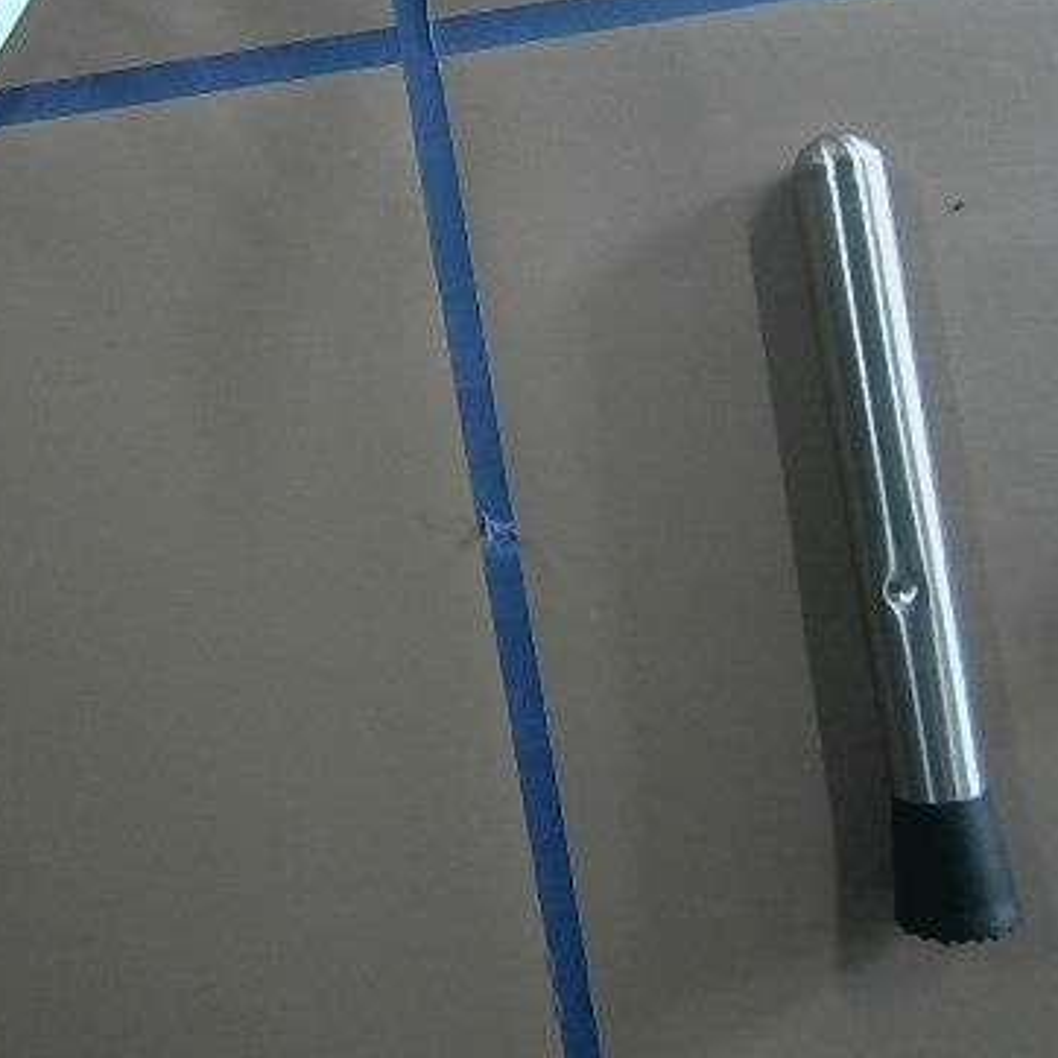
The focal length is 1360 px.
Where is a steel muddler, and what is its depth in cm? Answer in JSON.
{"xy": [901, 565], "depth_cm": 34.8}
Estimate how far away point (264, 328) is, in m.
0.363
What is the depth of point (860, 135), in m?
0.364
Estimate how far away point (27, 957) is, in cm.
36.3
